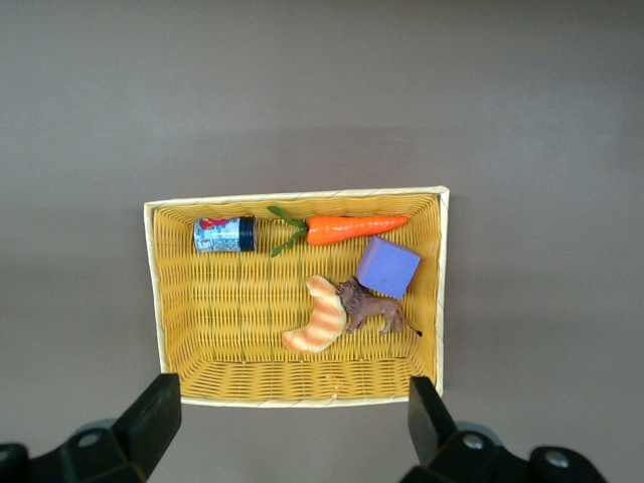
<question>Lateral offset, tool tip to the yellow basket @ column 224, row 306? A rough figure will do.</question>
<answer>Left by 0.13 m</answer>
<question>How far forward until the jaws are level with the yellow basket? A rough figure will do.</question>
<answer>0.41 m</answer>
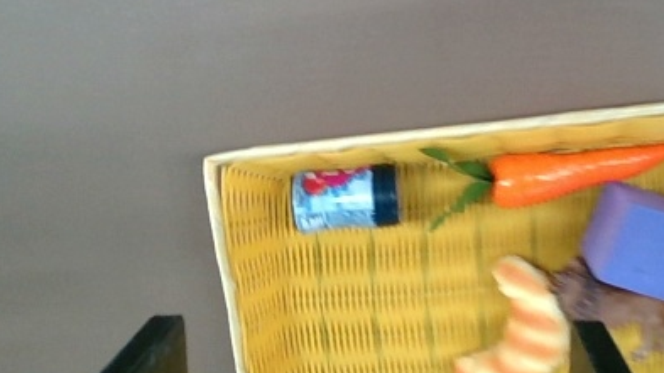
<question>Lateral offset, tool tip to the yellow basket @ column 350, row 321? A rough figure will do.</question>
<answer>Left by 0.05 m</answer>
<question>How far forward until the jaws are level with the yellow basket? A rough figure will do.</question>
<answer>0.37 m</answer>
